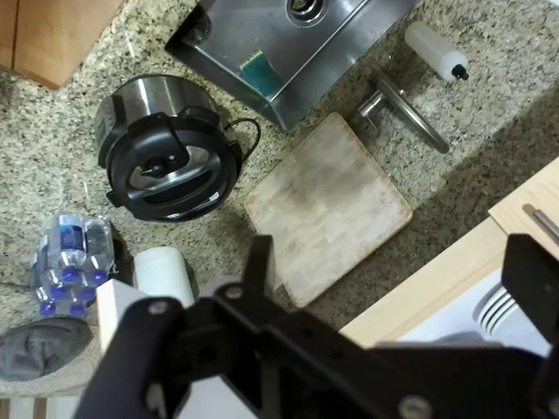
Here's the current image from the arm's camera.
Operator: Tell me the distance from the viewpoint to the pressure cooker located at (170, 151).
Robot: 70.2 centimetres.
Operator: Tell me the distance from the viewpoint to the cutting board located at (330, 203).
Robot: 105.6 centimetres.
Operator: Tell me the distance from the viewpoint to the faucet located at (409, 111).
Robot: 78.2 centimetres.
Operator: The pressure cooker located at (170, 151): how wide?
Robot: 28.7 centimetres.
